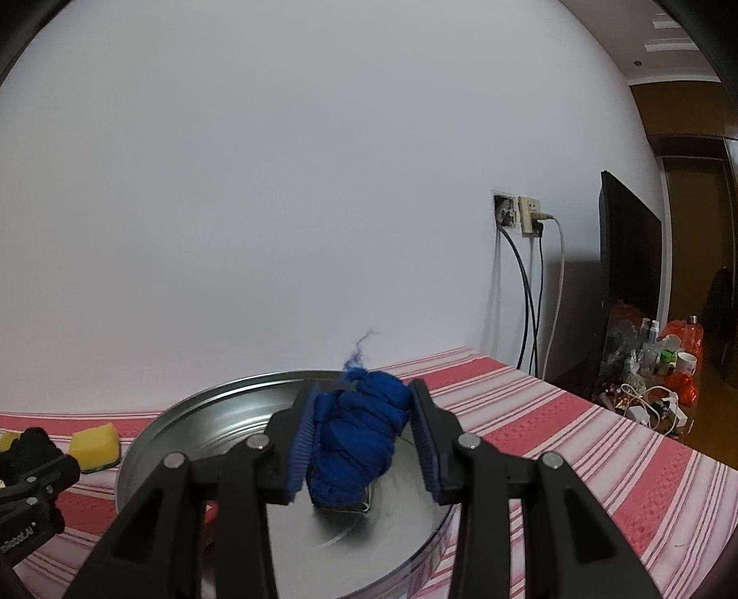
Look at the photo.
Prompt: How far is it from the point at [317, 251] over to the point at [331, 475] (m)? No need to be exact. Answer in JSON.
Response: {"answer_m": 0.34}

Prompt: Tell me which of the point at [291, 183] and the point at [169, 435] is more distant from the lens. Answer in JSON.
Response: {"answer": "point at [291, 183]"}

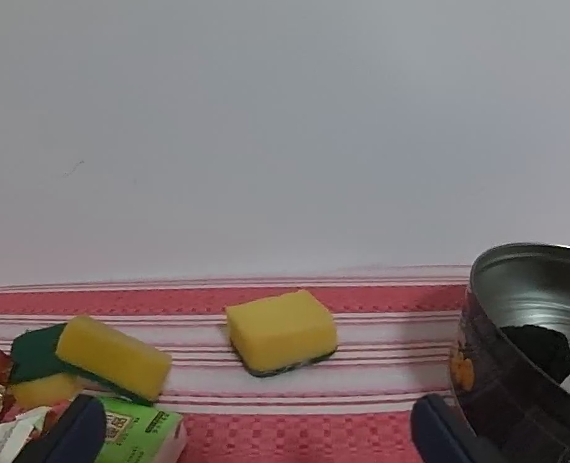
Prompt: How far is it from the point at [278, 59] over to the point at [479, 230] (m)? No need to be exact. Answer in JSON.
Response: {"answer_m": 0.28}

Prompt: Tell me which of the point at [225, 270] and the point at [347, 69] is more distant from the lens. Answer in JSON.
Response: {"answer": "point at [225, 270]"}

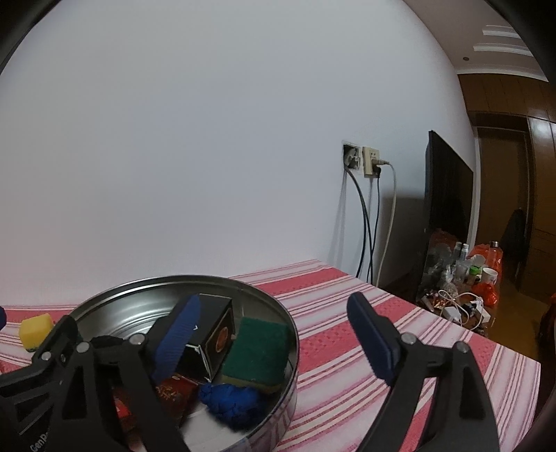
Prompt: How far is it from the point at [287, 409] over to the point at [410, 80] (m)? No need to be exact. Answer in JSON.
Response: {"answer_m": 1.18}

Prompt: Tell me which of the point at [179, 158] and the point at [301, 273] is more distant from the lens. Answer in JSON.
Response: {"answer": "point at [301, 273]"}

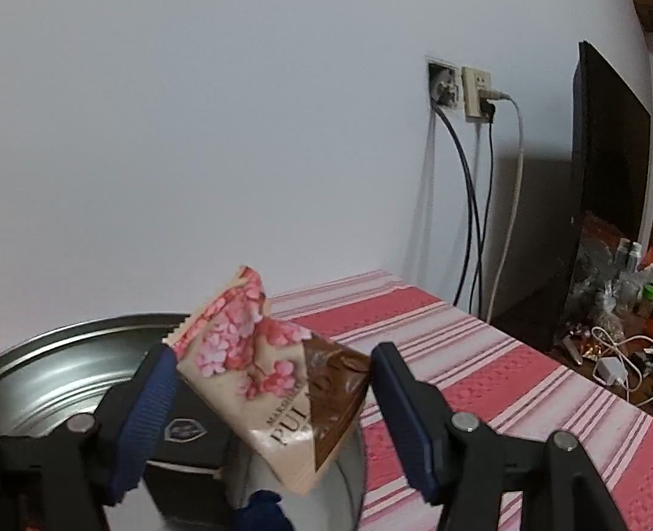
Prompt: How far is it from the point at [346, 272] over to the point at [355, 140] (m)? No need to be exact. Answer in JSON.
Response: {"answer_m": 0.18}

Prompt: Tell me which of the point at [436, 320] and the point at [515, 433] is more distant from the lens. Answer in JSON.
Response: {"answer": "point at [436, 320]"}

